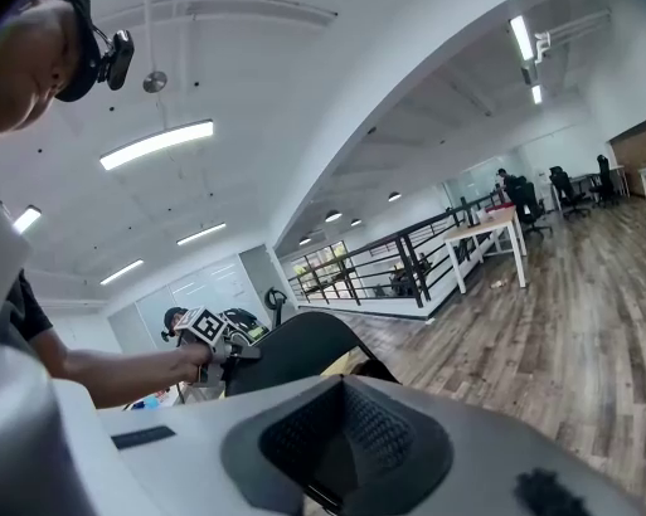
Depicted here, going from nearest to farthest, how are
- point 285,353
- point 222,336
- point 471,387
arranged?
1. point 222,336
2. point 285,353
3. point 471,387

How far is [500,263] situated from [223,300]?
6.153 m

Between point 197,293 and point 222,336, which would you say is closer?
point 222,336

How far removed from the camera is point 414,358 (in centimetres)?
130.3

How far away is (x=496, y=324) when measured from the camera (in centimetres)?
111.9

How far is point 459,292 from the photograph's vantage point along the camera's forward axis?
1994 millimetres

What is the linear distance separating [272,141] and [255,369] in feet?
12.517

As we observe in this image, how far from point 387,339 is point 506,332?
115.2 cm

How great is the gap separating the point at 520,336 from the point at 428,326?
880 mm

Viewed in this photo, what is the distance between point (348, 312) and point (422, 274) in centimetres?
168.5

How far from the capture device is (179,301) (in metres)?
4.506

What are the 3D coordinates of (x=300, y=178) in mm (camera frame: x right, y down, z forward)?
(-392, -1341, 3120)

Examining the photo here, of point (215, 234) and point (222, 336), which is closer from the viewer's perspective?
point (222, 336)

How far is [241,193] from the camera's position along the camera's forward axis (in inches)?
190.89

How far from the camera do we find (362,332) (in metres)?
2.250

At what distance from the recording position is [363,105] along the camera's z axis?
5.174ft

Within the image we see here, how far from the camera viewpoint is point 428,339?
1453 millimetres

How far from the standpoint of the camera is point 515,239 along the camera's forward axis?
129.8 cm

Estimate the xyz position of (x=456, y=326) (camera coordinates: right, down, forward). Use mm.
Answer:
(1215, 610, 1403)

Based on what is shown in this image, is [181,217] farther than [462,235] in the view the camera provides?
Yes

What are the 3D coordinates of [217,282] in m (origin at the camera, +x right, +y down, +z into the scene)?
(-2.939, 0.622, 4.961)

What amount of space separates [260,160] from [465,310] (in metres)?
4.488

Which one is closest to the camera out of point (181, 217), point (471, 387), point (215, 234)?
point (471, 387)
